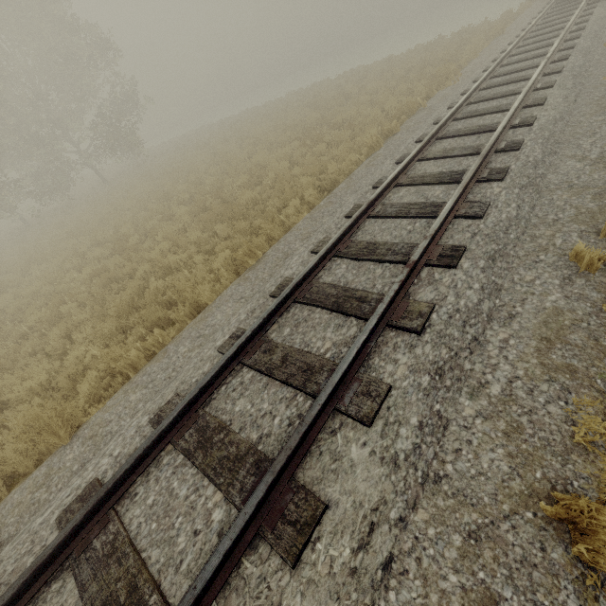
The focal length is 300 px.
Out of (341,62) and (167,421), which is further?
(341,62)

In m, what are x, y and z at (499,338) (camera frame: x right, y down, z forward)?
(2.11, 0.38, 3.25)

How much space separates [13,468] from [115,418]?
6.72 ft

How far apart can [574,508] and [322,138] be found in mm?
13258

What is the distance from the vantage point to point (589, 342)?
116 inches

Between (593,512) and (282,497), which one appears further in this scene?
(282,497)

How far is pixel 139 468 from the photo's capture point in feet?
10.9

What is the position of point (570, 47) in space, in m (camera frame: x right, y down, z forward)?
(8.24, -7.86, 9.34)

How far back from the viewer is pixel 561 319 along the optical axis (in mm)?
3180

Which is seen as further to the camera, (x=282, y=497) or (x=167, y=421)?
(x=167, y=421)

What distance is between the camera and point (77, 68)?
70.8 ft

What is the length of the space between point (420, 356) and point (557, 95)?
323 inches

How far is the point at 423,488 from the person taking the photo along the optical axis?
8.20 ft

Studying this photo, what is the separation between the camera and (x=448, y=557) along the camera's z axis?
84.8 inches

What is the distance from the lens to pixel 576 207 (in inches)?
171

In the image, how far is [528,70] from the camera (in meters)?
9.23

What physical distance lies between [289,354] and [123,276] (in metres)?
7.69

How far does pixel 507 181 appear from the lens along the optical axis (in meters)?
5.15

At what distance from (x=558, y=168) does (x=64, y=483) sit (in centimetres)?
881

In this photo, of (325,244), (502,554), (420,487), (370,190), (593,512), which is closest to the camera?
(593,512)

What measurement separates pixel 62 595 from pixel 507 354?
15.6ft

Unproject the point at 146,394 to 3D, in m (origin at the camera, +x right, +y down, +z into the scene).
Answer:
(-2.35, 1.37, 4.54)

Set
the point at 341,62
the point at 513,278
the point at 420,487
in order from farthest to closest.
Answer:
the point at 341,62 > the point at 513,278 > the point at 420,487
